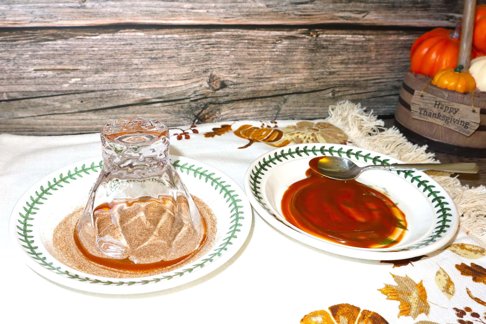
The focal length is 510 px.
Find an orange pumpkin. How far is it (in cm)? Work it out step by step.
Location: (437, 51)
Edge pixels: (410, 64), (458, 41)
Span in pixels = √((458 − 410)² + (64 − 41)²) = 53 px
True span ≈ 6.1 cm
Distance from the camera = focal length × true span / span in pixels = 510 × 6.1 / 53 = 58.7 cm
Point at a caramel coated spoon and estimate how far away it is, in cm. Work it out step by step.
Location: (354, 171)
Edge pixels: (310, 166), (478, 168)
Span in pixels = √((478 − 310)² + (168 − 166)²) = 168 px
True span ≈ 16.5 cm
Distance from the camera = focal length × true span / span in pixels = 510 × 16.5 / 168 = 50.1 cm
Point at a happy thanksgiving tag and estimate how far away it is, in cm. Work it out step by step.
Location: (445, 113)
Edge pixels: (411, 102), (478, 124)
Span in pixels = √((478 − 411)² + (124 − 102)²) = 71 px
True span ≈ 7.8 cm
Distance from the camera = focal length × true span / span in pixels = 510 × 7.8 / 71 = 56.0 cm
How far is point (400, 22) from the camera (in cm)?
63.8
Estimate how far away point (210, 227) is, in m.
0.430
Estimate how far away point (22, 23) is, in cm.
53.5
